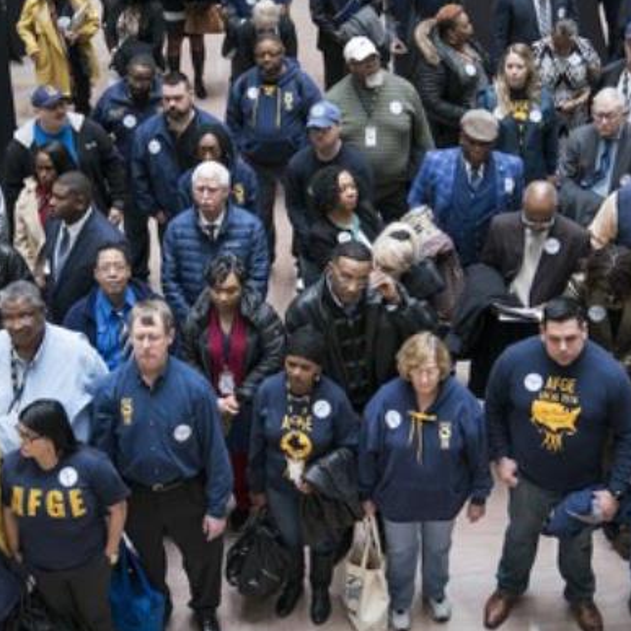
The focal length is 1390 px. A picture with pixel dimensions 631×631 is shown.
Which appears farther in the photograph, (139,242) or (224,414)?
(139,242)

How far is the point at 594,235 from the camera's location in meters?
7.20

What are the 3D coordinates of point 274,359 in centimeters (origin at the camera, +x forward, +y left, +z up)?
(651, 19, -21)

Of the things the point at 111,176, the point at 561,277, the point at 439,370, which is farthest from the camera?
the point at 111,176

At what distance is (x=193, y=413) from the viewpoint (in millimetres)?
6025

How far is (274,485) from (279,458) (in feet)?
0.57

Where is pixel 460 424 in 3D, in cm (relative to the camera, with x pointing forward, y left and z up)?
(601, -62, -47)

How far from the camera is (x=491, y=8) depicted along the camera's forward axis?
441 inches

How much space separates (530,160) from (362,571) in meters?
2.96

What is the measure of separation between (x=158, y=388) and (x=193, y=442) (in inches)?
11.3

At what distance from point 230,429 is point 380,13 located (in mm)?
4822

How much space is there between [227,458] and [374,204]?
7.68 ft

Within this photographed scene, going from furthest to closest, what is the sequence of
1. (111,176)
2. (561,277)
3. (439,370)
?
(111,176)
(561,277)
(439,370)

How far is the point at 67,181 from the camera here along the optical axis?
7125mm

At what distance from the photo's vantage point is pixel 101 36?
13827mm

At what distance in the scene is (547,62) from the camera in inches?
338

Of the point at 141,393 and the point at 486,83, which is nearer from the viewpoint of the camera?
the point at 141,393

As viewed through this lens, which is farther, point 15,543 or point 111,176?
point 111,176

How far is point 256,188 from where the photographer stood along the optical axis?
26.8 ft

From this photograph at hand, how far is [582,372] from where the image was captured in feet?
19.5

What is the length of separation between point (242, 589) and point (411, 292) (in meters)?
1.62

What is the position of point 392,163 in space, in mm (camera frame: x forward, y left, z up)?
(8222, -456, 902)

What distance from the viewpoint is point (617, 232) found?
7142 mm
